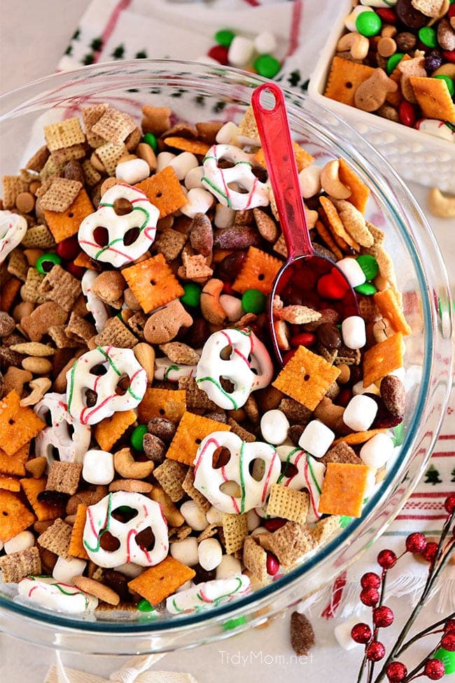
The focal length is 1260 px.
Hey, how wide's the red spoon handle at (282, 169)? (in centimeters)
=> roughly 1.4 centimeters
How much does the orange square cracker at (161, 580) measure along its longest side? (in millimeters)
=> roughly 29 millimeters
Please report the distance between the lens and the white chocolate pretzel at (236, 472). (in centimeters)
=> roughly 58.4 centimeters
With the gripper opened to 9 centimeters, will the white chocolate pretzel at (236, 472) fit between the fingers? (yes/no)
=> yes
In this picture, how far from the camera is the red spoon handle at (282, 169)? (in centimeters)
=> roughly 60.8 centimeters
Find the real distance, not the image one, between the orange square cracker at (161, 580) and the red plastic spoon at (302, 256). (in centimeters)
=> roughly 17.1 centimeters
